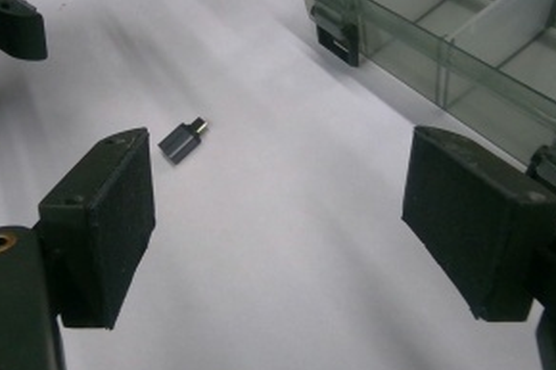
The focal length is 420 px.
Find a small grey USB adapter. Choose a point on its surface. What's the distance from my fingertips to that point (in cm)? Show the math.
Where the fingertips would meet: at (283, 196), depth ≈ 11.2 cm
Small grey USB adapter: at (183, 140), depth ≈ 21.1 cm
Ahead = object depth - fingertip depth = 21.1 - 11.2 = 9.9 cm
Right of the fingertips ≈ -4.3 cm
Down from the fingertips ≈ -2.1 cm
Total distance = sqrt(ahead^2 + right^2 + down^2) = sqrt(9.9^2 + (-4.3)^2 + (-2.1)^2) = 11.0 cm
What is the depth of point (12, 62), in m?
0.324
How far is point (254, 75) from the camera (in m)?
0.228
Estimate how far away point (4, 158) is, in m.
0.263
